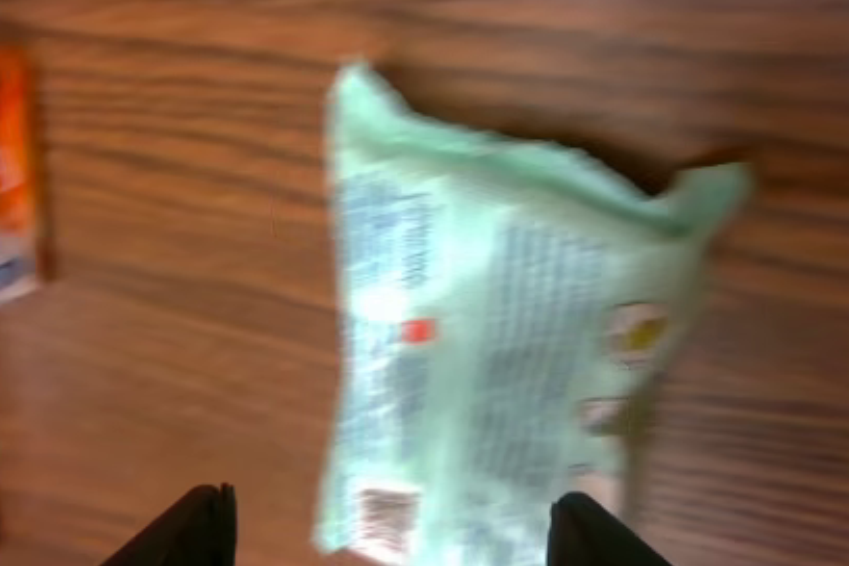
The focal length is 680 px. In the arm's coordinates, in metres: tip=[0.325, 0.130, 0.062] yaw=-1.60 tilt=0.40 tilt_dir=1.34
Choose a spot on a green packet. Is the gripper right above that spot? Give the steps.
Green packet: pixel (519, 267)
Going straight down, the gripper lands at: (497, 359)
Error right in the image ≈ 0.003 m
Error up in the image ≈ 0.021 m
Image right, in the arm's axes = (cos(yaw), sin(yaw)) = (cos(-1.60), sin(-1.60)) = (-0.029, -1.000)
Image up, in the arm's axes = (-sin(yaw), cos(yaw)) = (1.000, -0.029)
Move = error right · image right + error up · image up = 0.003 · (-0.029, -1.000) + 0.021 · (1.000, -0.029) = (0.021, -0.004) m
New position = tip + move = (0.325, 0.130) + (0.021, -0.004) = (0.346, 0.126) m
Length of the move = √(0.021² + (-0.004)²) = 0.021 m
Lined up (within 0.02 m)? 0.021 ≥ 0.02, so no
